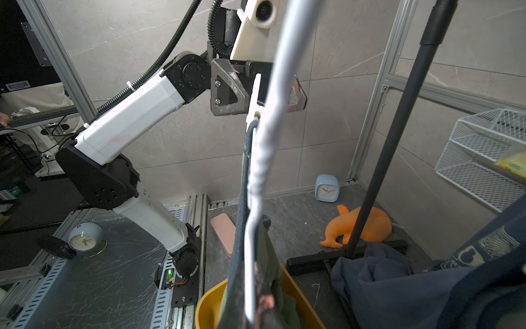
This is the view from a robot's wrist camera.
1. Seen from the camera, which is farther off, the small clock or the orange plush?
It's the small clock.
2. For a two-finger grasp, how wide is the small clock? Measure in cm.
About 9.5 cm, judging by the image.
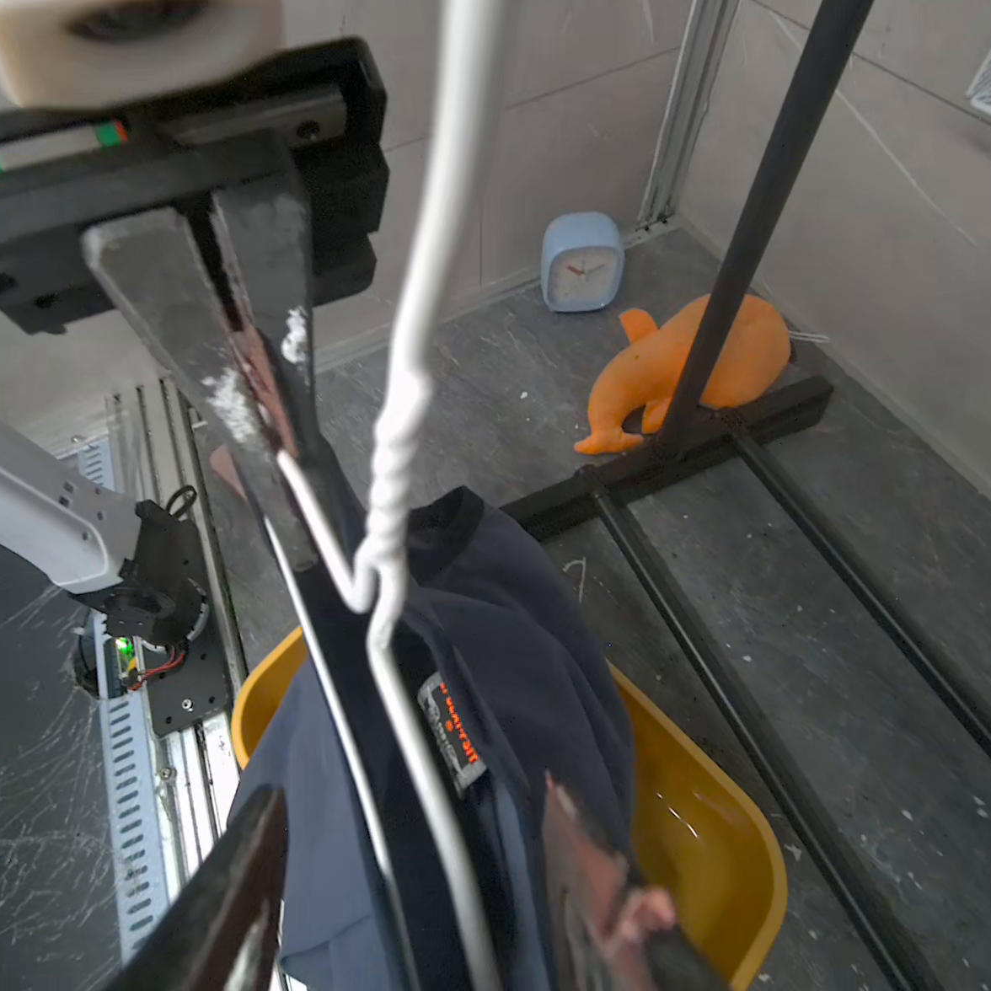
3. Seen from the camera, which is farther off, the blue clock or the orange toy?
It's the blue clock.
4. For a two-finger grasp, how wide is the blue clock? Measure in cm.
About 9.7 cm, judging by the image.
